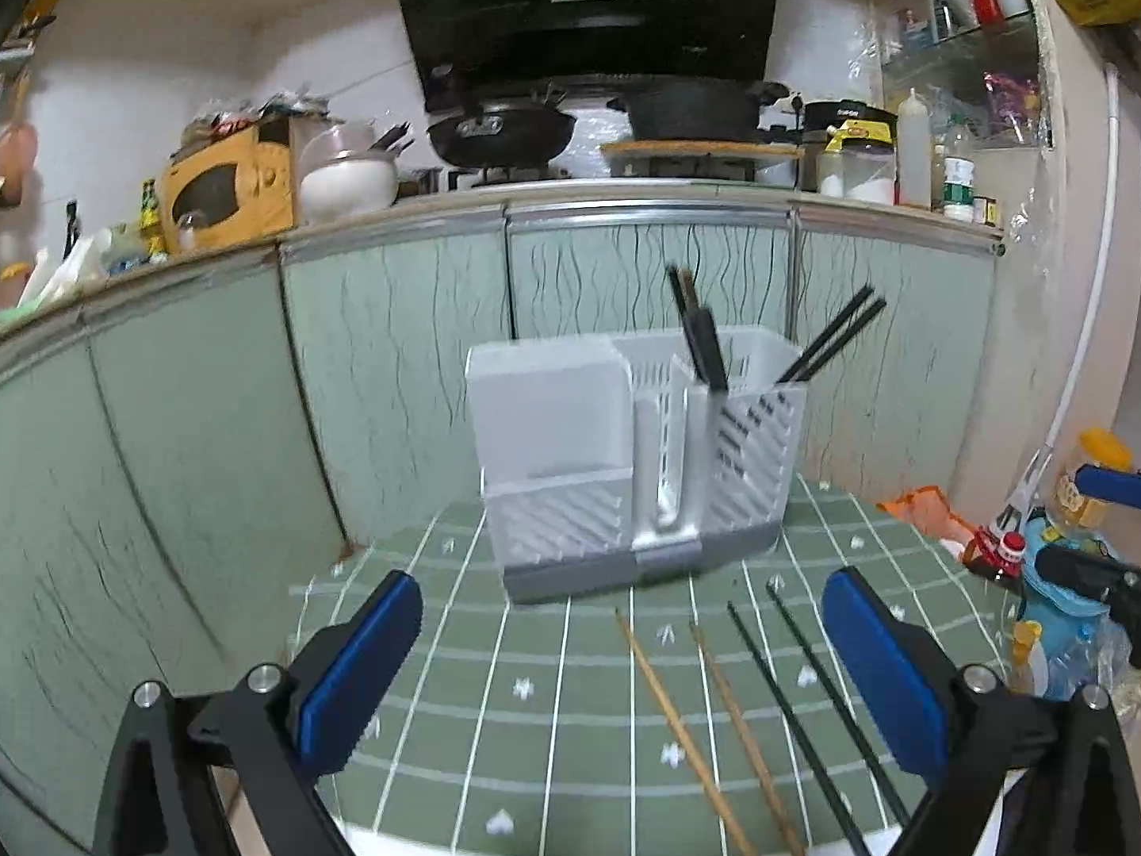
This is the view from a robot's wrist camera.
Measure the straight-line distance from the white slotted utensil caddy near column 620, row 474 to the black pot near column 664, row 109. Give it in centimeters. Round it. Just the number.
83
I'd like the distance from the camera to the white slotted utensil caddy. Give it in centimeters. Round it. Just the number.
33
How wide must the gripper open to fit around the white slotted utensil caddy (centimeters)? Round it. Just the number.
24
